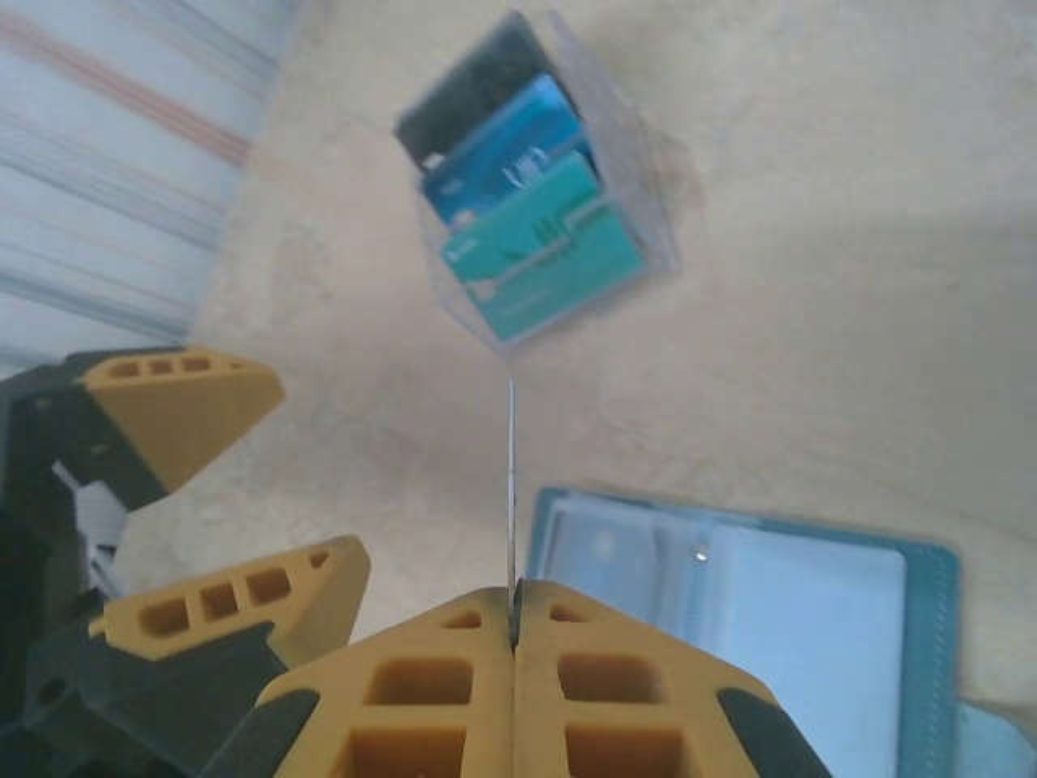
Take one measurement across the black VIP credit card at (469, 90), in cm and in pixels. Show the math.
True size ≈ 2.9 cm
Edge pixels: (452, 68), (490, 116)
Size in pixels = √((490 - 452)² + (116 - 68)²) = 61 px
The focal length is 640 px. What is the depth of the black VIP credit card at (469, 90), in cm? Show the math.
Distance = focal length × true size / size in pixels = 640 × 2.9 / 61 = 30.4 cm
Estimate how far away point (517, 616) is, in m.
0.080
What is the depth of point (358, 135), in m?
0.525
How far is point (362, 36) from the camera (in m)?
0.574
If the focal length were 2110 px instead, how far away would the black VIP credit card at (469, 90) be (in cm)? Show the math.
Distance = focal length × true size / size in pixels = 2110 × 2.9 / 61 = 100.3 cm
